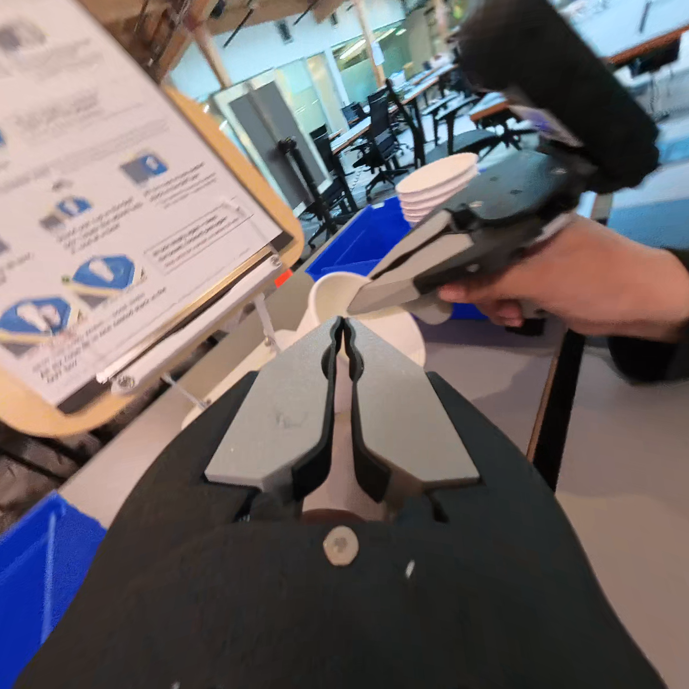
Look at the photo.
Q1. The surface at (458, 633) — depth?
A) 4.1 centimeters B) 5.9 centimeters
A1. A

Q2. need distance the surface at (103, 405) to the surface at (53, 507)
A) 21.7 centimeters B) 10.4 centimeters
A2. B

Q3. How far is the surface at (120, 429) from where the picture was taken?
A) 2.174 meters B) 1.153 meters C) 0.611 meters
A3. A

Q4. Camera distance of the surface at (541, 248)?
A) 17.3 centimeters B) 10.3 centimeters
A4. A

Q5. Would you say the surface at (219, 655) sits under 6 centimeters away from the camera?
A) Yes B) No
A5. A

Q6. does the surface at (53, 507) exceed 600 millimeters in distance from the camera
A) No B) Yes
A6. A

